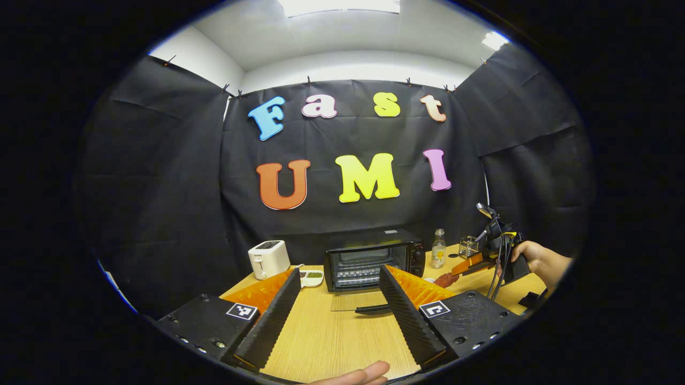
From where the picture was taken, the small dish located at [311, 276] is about 598mm away.
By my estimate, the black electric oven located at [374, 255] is 659mm from the camera.
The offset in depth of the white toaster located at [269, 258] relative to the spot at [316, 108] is -356mm.
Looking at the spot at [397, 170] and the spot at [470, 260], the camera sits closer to the spot at [470, 260].
